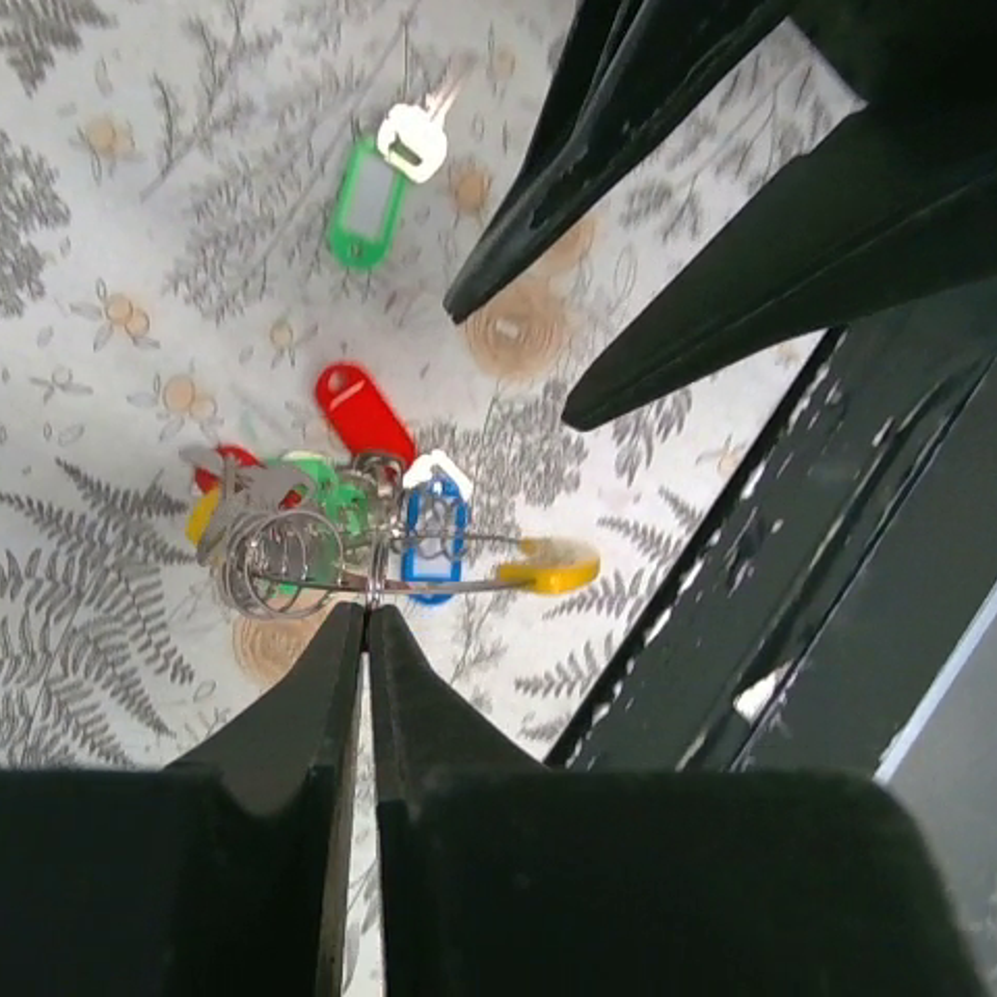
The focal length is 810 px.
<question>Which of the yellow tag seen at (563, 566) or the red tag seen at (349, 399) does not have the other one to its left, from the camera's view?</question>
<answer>the red tag</answer>
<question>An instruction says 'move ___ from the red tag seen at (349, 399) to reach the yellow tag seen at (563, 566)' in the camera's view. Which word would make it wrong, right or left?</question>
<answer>left</answer>
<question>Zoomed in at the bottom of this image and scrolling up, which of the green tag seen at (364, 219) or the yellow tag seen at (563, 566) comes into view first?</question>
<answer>the yellow tag</answer>
